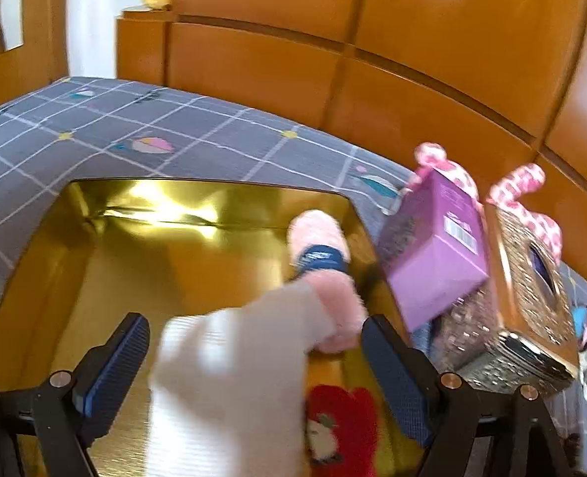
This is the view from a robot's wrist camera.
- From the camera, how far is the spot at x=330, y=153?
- around 455 millimetres
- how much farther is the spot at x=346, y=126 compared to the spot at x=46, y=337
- around 355 millimetres
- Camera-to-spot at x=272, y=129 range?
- around 474 millimetres
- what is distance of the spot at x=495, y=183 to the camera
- around 470 millimetres
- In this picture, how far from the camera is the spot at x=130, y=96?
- around 500 millimetres
